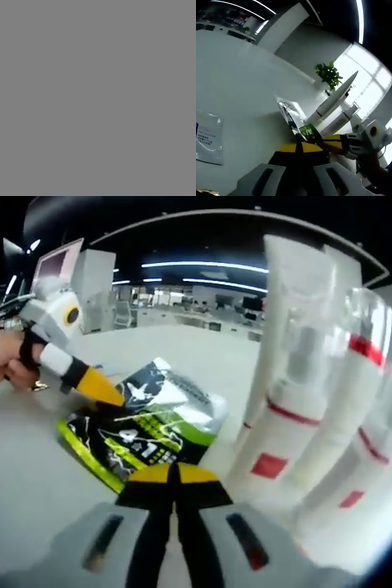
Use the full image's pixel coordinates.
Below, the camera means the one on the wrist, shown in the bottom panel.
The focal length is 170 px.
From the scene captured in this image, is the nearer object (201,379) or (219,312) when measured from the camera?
(201,379)

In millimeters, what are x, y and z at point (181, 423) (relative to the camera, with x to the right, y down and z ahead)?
(-13, 29, 158)

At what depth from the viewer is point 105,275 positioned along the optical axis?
3.196 meters

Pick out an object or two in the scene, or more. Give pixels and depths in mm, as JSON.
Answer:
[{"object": "green-and-black sachet", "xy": [144, 429], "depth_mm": 146}]

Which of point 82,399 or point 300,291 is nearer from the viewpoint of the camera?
point 300,291

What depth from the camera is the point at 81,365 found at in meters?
0.136

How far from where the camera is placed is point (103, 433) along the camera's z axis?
0.130 meters

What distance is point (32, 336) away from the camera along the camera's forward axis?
0.109 meters

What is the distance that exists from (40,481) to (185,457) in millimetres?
123

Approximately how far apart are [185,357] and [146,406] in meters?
0.260

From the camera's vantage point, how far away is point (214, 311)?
14.288 feet

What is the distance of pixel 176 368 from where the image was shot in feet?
1.080

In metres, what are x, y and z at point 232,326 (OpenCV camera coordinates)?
(0.549, -0.946, 2.342)

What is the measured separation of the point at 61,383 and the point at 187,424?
0.445ft

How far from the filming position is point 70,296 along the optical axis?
142 mm

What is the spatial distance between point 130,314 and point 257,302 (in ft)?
10.982

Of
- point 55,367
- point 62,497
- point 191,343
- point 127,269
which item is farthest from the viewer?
point 127,269

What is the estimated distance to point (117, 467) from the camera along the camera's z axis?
11.3 cm
